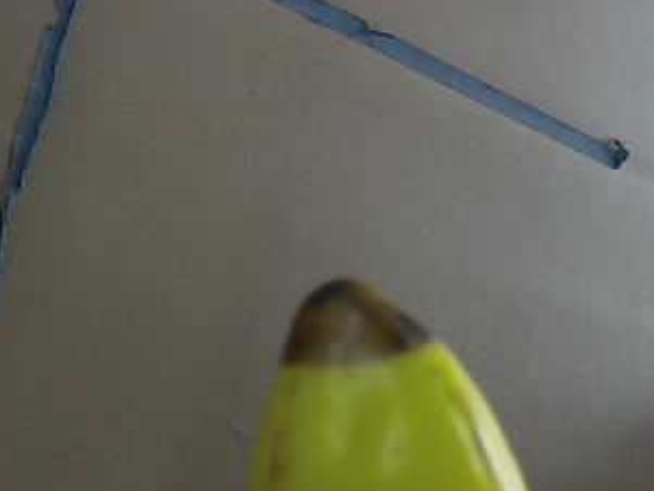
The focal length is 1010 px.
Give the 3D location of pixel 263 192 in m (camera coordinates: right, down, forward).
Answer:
(-0.024, -0.020, 0.380)

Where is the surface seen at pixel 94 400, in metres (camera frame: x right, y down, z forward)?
(-0.077, 0.051, 0.340)

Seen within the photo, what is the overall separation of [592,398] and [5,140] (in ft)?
1.05

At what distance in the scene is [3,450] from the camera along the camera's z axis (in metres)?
0.32

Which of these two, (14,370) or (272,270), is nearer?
(14,370)

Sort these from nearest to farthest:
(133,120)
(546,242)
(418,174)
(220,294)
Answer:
1. (133,120)
2. (220,294)
3. (418,174)
4. (546,242)

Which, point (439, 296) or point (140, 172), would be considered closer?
point (140, 172)

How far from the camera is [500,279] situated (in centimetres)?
46.5

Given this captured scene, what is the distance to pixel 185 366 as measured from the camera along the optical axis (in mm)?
362

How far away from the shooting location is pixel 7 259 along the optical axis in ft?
1.05

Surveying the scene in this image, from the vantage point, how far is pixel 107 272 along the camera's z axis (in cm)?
34.1

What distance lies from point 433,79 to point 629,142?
0.14m

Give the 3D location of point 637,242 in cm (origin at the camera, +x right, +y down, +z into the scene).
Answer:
(16.3, -0.2, 53.1)

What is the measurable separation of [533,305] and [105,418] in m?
0.22

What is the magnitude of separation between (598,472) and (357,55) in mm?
251

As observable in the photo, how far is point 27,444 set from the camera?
0.33 meters

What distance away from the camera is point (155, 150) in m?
0.35

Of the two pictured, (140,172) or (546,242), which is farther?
(546,242)

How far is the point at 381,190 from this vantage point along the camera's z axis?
0.42 meters

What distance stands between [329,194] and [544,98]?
0.14 meters

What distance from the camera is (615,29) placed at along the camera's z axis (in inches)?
20.34

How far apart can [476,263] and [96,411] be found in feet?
0.62

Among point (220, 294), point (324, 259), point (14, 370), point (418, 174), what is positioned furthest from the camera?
point (418, 174)
